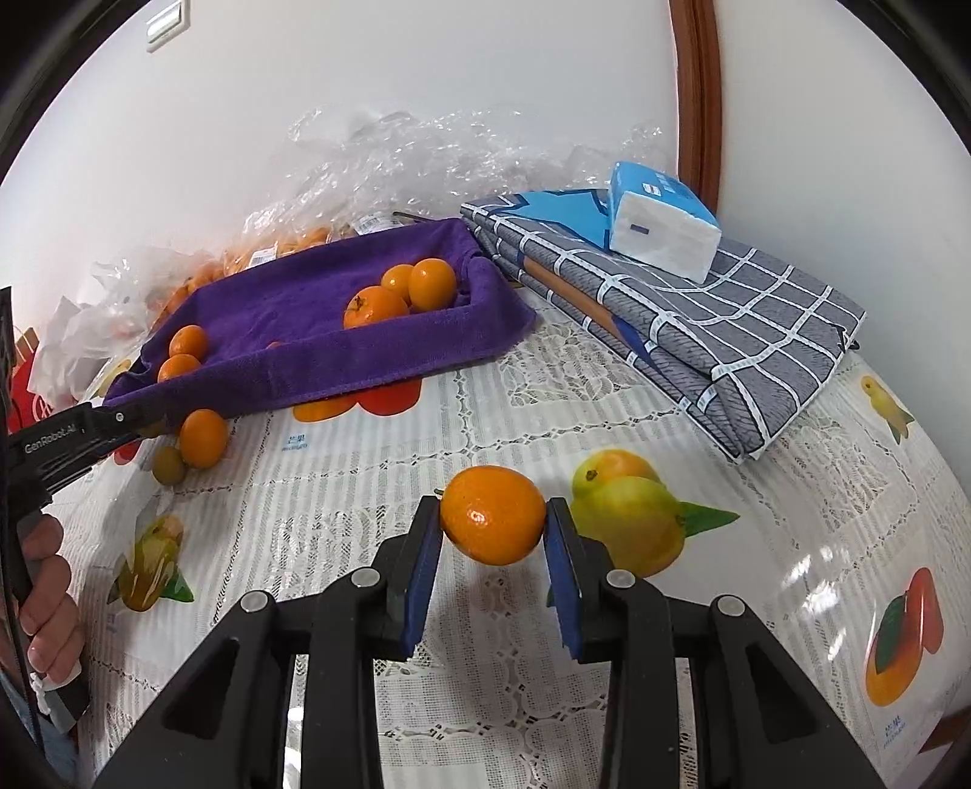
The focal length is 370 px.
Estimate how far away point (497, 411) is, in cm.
19.2
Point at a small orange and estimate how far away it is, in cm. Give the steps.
Location: (493, 514)
Opposite edges: (441, 498), (542, 531)
Apparent size = sqrt((542 - 441)**2 + (531 - 498)**2) = 106 px
True size ~ 3.1 cm
Depth = focal length * true size / apparent size = 370 * 3.1 / 106 = 10.8 cm
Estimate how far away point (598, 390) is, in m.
0.198
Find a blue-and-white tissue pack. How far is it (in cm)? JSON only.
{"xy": [662, 228], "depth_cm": 24.4}
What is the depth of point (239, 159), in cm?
35.6
